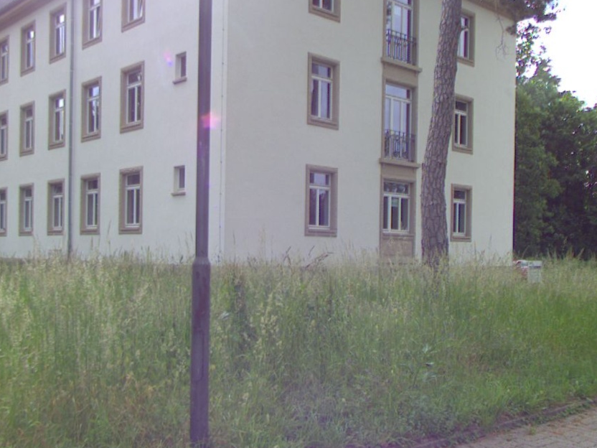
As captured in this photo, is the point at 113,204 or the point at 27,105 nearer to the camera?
the point at 113,204

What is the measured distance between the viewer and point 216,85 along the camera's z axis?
413 centimetres

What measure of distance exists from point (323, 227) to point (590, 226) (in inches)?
2530

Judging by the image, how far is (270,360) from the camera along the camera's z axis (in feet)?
18.5

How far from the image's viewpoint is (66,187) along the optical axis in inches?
1107

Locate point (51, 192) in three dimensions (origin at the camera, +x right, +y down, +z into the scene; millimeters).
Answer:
(-10454, -1301, 29327)

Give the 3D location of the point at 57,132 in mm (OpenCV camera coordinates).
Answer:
(-10262, -3727, 29580)

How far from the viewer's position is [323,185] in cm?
2418

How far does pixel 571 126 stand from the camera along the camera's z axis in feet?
243

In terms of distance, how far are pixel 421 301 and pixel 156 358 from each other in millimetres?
3801

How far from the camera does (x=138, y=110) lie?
81.7ft

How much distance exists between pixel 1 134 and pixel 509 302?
30.6 metres

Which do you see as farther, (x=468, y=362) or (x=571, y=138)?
(x=571, y=138)

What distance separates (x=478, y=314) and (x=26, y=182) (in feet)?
89.0

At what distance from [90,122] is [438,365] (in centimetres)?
2379

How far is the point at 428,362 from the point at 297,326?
1039 millimetres

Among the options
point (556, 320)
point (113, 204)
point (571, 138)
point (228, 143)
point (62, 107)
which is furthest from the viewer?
point (571, 138)

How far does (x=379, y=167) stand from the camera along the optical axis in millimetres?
26044

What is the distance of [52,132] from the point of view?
29.4m

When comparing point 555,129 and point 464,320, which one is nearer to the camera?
point 464,320

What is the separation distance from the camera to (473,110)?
3044 centimetres

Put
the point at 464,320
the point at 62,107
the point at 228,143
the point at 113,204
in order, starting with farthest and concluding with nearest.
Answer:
the point at 62,107 > the point at 113,204 > the point at 228,143 > the point at 464,320

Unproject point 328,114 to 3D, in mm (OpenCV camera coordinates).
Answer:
(973, -3569, 24621)
